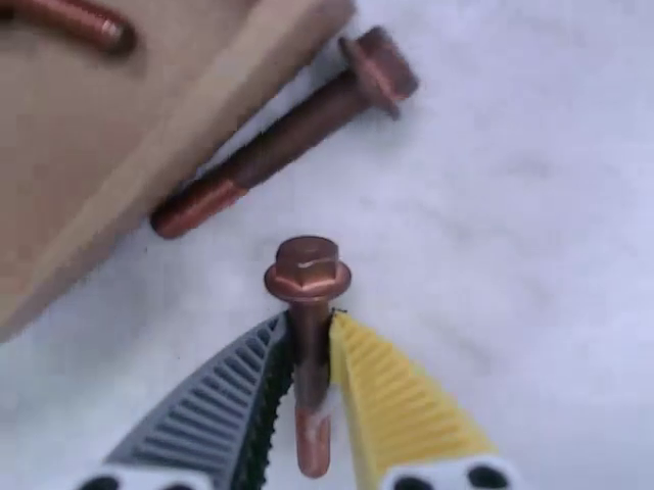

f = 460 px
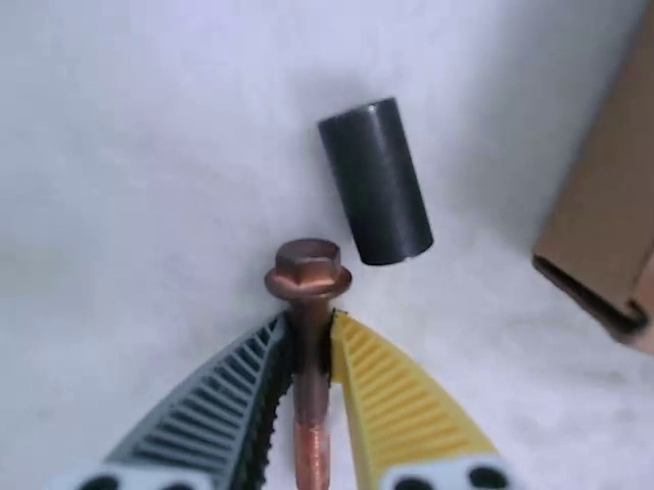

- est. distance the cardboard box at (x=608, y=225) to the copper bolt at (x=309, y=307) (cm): 7.2
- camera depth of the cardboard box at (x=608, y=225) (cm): 10.3
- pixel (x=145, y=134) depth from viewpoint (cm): 13.1
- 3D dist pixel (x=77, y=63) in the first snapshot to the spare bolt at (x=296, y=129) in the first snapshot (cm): 6.3
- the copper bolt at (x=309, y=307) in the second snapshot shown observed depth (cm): 11.8
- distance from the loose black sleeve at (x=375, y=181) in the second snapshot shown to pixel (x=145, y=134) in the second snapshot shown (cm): 6.7
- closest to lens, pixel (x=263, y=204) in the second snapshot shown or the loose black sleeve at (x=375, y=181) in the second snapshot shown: loose black sleeve at (x=375, y=181) in the second snapshot shown
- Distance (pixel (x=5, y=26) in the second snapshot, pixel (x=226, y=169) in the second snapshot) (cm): 7.1
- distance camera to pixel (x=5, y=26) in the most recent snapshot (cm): 12.5
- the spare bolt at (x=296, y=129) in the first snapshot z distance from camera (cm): 12.0
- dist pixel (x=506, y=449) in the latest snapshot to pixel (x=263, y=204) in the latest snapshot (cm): 10.9
